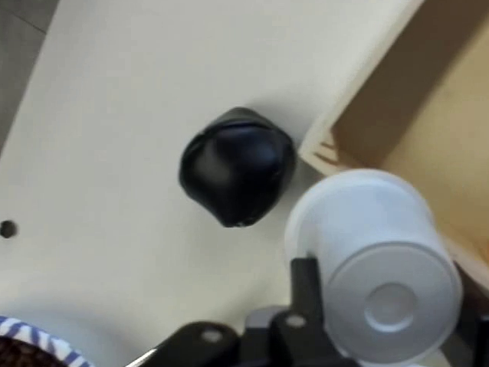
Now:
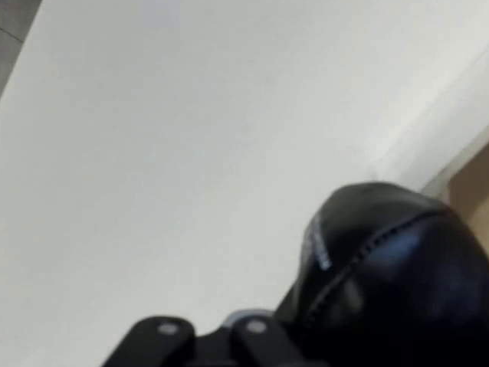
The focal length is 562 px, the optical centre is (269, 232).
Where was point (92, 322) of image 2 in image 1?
[103, 240]
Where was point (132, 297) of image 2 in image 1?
[132, 221]
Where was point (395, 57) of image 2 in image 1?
[314, 34]
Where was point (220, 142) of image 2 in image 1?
[191, 101]
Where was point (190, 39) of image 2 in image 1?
[166, 25]
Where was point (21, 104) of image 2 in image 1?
[49, 76]
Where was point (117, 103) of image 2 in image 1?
[117, 73]
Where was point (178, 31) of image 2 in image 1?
[158, 19]
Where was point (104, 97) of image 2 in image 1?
[107, 70]
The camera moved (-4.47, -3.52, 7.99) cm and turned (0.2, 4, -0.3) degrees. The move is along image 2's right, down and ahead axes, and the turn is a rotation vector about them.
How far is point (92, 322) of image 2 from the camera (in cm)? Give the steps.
In image 1: (103, 240)
Lens distortion: small
Corrected for the turn = (103, 240) rotated by (-0.2, -4, 0.3) degrees = (59, 241)
Shift in y = 241 - 322 = -81 px
Pixels from centre = 241 - 232 = 9 px
Depth = (focal length * move down - pixels from centre * move ahead) / shift = (562 * (-3.52) - 9 * 7.99) / (-81) = (-1978.24 - 71.91) / (-81) = -2050.15 / (-81) = 25.3 cm
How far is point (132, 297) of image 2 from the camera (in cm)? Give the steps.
In image 1: (132, 221)
Lens distortion: small
Corrected for the turn = (132, 221) rotated by (-0.2, -4, 0.3) degrees = (90, 222)
Shift in y = 222 - 297 = -75 px
Pixels from centre = 222 - 232 = -10 px
Depth = (focal length * move down - pixels from centre * move ahead) / shift = (562 * (-3.52) - (-10) * 7.99) / (-75) = (-1978.24 - (-79.9)) / (-75) = -1898.34 / (-75) = 25.3 cm
